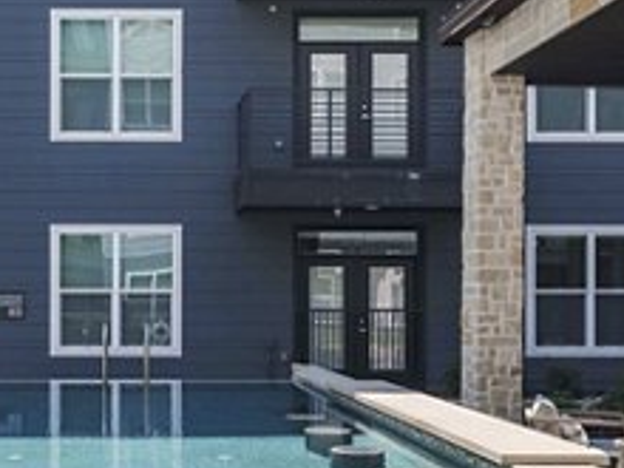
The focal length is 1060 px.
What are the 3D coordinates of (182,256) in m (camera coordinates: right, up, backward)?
(-1.88, -0.33, -15.29)

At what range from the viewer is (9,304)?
1484 cm

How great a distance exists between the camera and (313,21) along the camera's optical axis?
52.2 ft

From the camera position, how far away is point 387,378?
52.5 feet

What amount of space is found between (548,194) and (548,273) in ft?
3.83

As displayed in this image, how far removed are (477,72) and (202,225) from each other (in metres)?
5.94

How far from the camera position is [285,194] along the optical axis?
1457 cm

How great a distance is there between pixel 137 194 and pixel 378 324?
13.4 ft

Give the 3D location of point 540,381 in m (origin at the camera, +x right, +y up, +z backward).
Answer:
(3.20, -2.12, -15.81)

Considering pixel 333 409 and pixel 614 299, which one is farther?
pixel 614 299

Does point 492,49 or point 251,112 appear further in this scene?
point 251,112

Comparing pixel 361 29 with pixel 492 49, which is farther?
pixel 361 29

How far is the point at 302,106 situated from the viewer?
15.5 metres

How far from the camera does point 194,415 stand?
10700mm

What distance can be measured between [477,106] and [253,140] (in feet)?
17.5

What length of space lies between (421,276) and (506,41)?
6502mm

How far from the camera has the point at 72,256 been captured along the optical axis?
595 inches

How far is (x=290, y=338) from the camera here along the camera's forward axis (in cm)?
1554

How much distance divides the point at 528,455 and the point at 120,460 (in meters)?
3.07

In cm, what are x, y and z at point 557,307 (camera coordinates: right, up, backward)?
(353, -110, -1637)

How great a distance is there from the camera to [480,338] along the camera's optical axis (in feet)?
33.2
